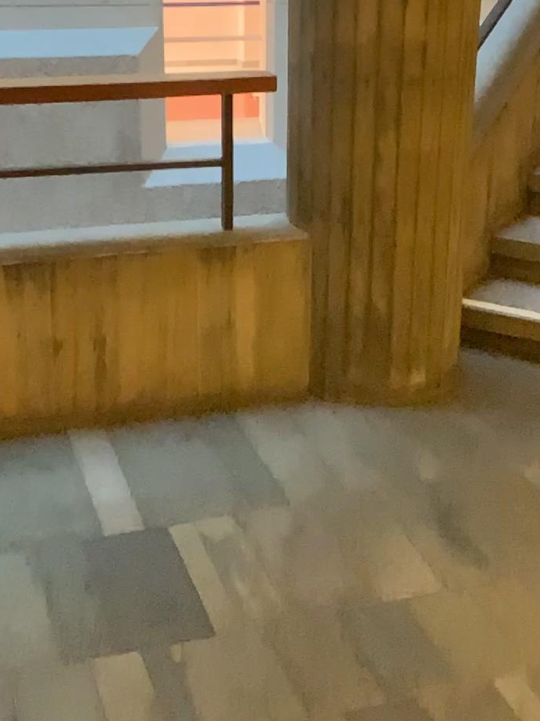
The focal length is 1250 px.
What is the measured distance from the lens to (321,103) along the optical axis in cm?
332

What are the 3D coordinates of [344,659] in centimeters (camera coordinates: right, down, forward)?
(15, 58, 250)

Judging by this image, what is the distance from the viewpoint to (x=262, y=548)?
290 cm

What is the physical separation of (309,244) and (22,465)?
0.98m

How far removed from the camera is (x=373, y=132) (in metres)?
3.35

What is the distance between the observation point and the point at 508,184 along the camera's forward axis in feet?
14.2

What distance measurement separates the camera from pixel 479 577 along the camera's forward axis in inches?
109

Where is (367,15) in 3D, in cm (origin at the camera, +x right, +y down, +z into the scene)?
(26, -91, 323)

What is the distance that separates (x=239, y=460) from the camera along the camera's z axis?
3.32m

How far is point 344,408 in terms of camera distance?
3.61 metres

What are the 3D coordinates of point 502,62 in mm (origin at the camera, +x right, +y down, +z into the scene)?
(813, -1041, 4259)

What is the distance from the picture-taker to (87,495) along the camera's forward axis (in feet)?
10.3

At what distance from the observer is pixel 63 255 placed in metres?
3.35
